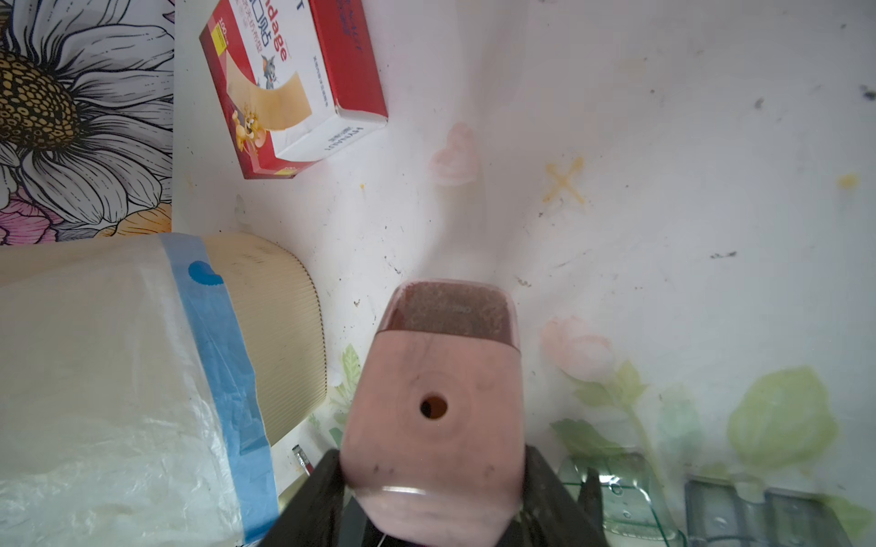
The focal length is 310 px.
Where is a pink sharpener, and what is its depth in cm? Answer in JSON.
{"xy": [433, 436], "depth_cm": 8.2}
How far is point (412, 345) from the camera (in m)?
0.097
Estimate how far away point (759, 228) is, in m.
0.126
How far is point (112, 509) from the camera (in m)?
0.168
